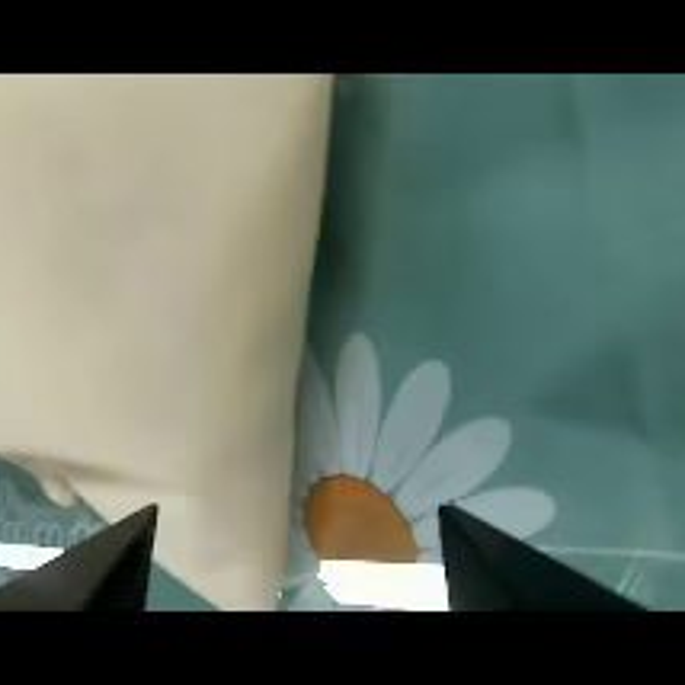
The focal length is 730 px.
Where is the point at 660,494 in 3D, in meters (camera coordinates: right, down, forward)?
(0.068, 0.033, 0.160)

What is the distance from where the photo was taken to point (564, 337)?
16.1 centimetres

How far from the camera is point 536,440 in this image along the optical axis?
0.568 ft

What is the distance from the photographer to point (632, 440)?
0.525 feet

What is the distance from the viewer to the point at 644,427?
157 millimetres

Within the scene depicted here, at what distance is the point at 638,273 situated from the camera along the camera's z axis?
148 millimetres

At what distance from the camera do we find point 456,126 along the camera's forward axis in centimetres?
15.8

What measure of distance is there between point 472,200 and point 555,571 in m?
0.08

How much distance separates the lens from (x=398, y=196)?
171 mm

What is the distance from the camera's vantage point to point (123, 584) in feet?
0.53

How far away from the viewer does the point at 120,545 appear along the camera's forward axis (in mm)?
160

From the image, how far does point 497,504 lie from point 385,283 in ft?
0.20

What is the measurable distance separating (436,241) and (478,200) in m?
0.01

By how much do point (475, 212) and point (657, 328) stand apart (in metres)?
0.04

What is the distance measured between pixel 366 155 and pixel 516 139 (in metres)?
0.04

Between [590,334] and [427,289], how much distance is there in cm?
3.8

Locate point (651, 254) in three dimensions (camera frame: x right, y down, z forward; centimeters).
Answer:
(5.8, -1.7, 14.5)

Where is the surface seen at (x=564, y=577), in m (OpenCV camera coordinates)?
(0.044, 0.047, 0.147)
